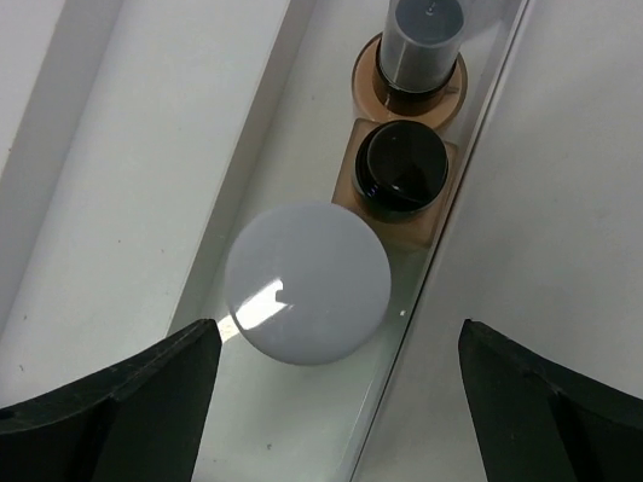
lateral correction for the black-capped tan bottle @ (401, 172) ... Right
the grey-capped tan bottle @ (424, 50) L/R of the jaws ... Right
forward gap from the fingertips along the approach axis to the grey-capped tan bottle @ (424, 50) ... 3 centimetres
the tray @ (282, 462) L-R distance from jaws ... 2 centimetres left
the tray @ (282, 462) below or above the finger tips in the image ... Below
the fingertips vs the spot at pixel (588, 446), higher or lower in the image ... Higher
